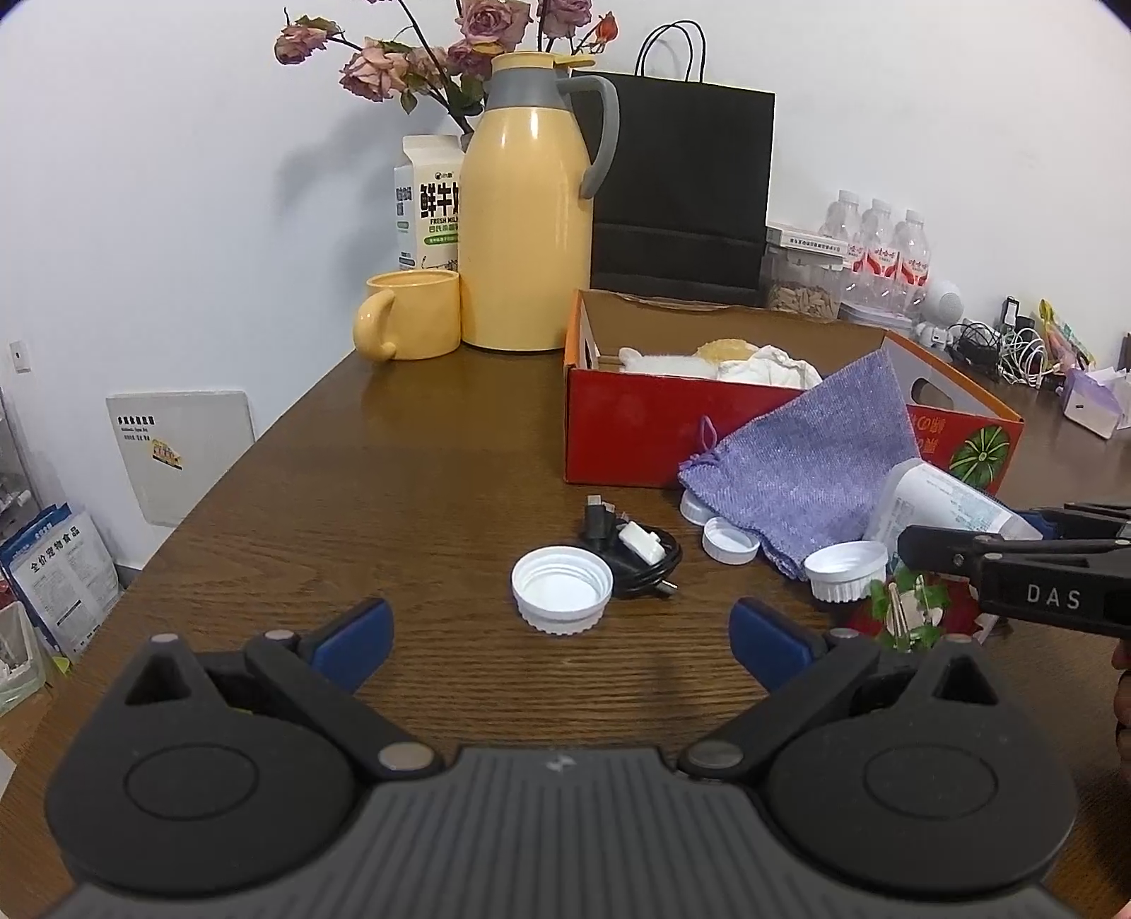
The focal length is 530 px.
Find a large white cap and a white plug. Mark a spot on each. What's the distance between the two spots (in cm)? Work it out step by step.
Large white cap: at (563, 591), depth ≈ 20.8 cm
White plug: at (640, 548), depth ≈ 22.5 cm
Difference across the image ≈ 3.7 cm
Depth difference = 22.5 - 20.8 = 1.7 cm
Total distance = √(difference across the image² + depth difference²) = √(3.7² + 1.7²) = 4.1 cm
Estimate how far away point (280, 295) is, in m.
0.739
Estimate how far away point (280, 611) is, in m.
0.208
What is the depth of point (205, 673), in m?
0.069
